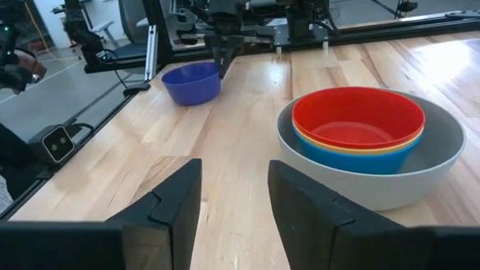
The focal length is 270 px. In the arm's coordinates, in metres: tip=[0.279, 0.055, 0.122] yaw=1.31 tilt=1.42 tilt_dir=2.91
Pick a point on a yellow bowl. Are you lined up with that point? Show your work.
Yellow bowl: at (369, 148)
Where the gripper would land if lowered straight down: below the picture
Offset right in the picture ≈ 0.106 m
Offset up in the picture ≈ 0.096 m
Picture right, in the arm's axes = (cos(yaw), sin(yaw)) = (cos(1.31), sin(1.31)) = (0.258, 0.966)
Picture up, in the arm's axes = (-sin(yaw), cos(yaw)) = (-0.966, 0.258)
Move = offset right × picture right + offset up × picture up = 0.106 × (0.258, 0.966) + 0.096 × (-0.966, 0.258) = (-0.065, 0.127) m
Target = tip + move = (0.279, 0.055) + (-0.065, 0.127) = (0.214, 0.182) m
Distance to move = √((-0.065)² + 0.127²) = 0.143 m
Lined up (within 0.02 m)? 0.143 ≥ 0.02, so no
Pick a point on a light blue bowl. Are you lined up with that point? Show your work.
Light blue bowl: at (347, 159)
Where the gripper would land if lowered straight down: below the picture
Offset right in the picture ≈ 0.089 m
Offset up in the picture ≈ 0.097 m
Picture right, in the arm's axes = (cos(yaw), sin(yaw)) = (cos(1.31), sin(1.31)) = (0.258, 0.966)
Picture up, in the arm's axes = (-sin(yaw), cos(yaw)) = (-0.966, 0.258)
Move = offset right × picture right + offset up × picture up = 0.089 × (0.258, 0.966) + 0.097 × (-0.966, 0.258) = (-0.071, 0.111) m
Target = tip + move = (0.279, 0.055) + (-0.071, 0.111) = (0.208, 0.166) m
Distance to move = √((-0.071)² + 0.111²) = 0.132 m
Lined up (within 0.02 m)? 0.132 ≥ 0.02, so no
